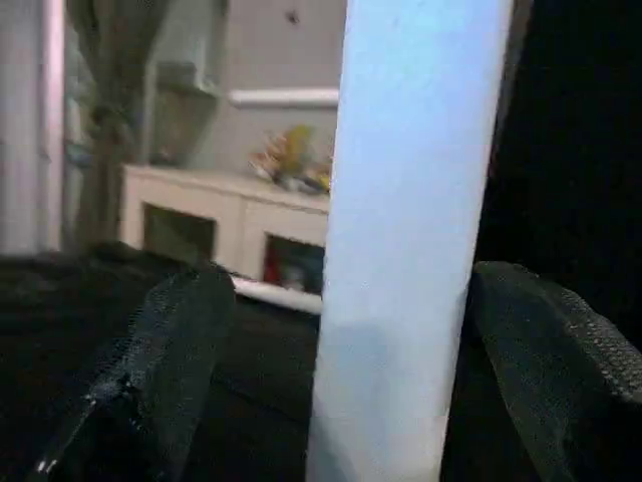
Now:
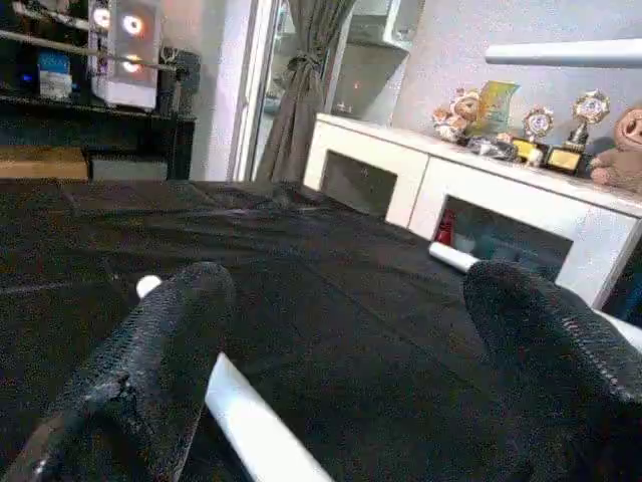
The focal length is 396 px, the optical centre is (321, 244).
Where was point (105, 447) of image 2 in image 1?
on the gripper
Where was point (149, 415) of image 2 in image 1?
on the gripper
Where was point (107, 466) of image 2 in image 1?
on the gripper
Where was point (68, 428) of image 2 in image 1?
on the gripper
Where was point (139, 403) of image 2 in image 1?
on the gripper
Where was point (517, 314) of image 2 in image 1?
on the gripper
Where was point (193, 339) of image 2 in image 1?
on the gripper
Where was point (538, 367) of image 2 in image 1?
on the gripper
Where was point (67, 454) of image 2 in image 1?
on the gripper
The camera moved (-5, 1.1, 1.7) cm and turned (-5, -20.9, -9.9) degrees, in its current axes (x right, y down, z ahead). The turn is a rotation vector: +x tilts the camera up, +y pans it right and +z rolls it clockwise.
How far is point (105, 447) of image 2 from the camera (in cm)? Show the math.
In image 1: it moves with the camera, so can't triangulate
Estimated depth ≈ 5.4 cm
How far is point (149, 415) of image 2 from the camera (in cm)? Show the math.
In image 1: it moves with the camera, so can't triangulate
Estimated depth ≈ 5.9 cm
